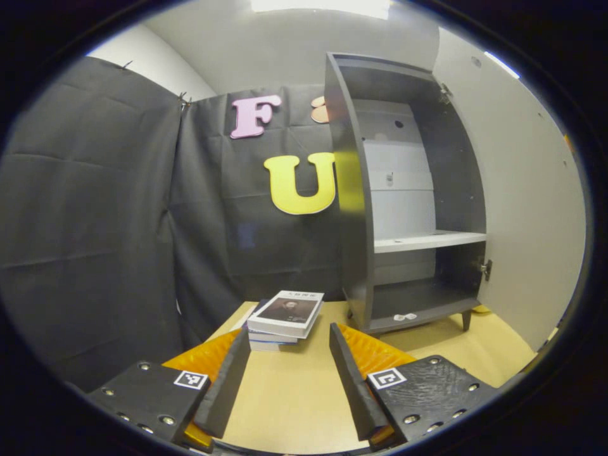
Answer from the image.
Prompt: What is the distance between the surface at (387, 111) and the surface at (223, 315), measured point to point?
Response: ~137.7 cm.

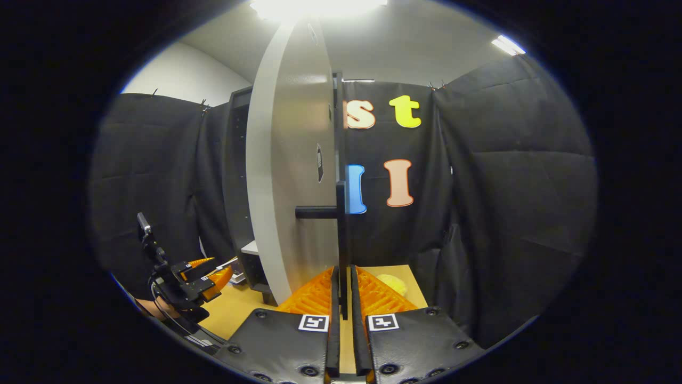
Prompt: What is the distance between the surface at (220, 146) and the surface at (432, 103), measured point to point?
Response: ~152.5 cm.

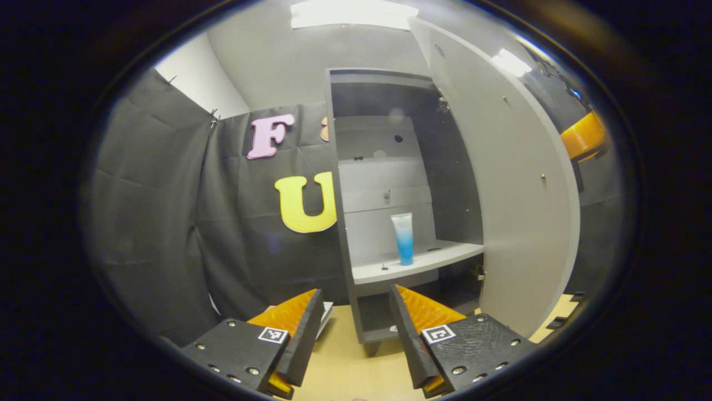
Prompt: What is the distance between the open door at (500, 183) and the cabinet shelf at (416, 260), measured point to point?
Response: ~31.2 cm.

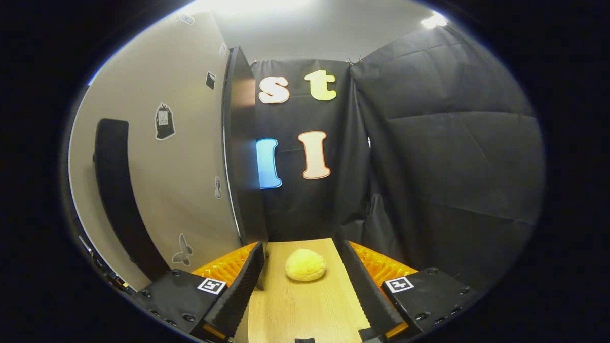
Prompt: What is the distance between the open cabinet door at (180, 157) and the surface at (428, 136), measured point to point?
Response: ~64.1 cm.

